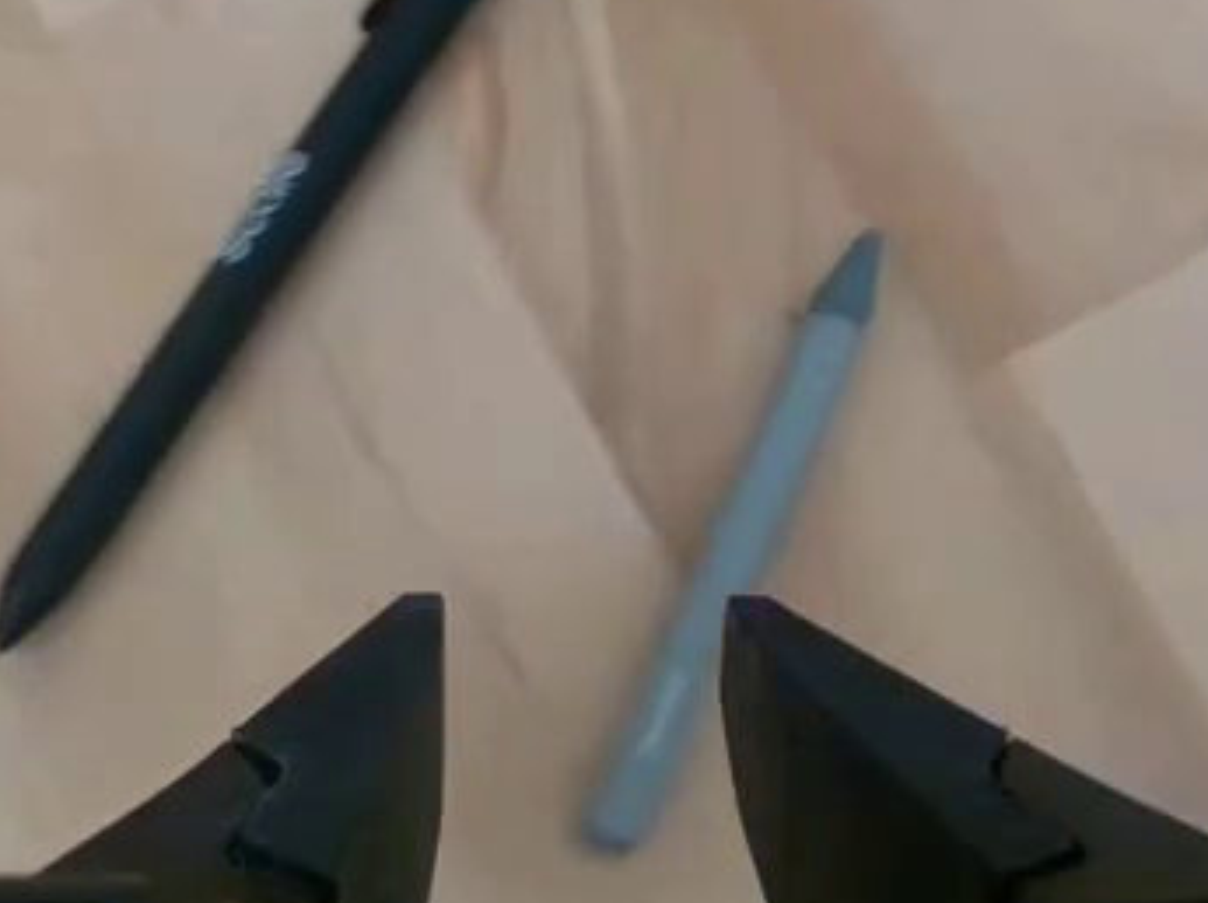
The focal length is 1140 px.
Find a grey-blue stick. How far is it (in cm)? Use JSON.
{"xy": [740, 547], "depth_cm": 14.7}
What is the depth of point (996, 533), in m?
0.147
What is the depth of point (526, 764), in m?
0.151
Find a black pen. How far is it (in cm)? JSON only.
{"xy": [271, 229], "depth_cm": 16.0}
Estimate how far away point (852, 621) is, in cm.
14.8
